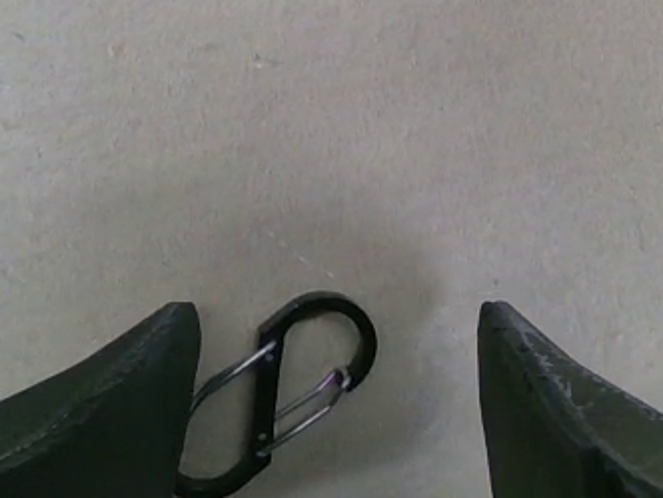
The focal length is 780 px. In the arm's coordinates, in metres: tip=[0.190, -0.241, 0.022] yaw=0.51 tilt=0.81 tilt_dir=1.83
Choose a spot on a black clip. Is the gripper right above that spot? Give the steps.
Black clip: pixel (340, 381)
Spot straight below the gripper: (326, 309)
Gap right in the image: about 0.003 m
Gap up in the image: about -0.015 m
Image right, in the arm's axes = (cos(yaw), sin(yaw)) = (cos(0.51), sin(0.51)) = (0.873, 0.488)
Image up, in the arm's axes = (-sin(yaw), cos(yaw)) = (-0.488, 0.873)
Move = gap right * image right + gap up * image up = 0.003 * (0.873, 0.488) + (-0.015) * (-0.488, 0.873) = (0.010, -0.012) m
New position = tip + move = (0.190, -0.241) + (0.010, -0.012) = (0.200, -0.253) m
Length of the move = sqrt(0.010^2 + (-0.012)^2) = 0.016 m
Lined up (within 0.02 m)? 0.016 < 0.02, so yes
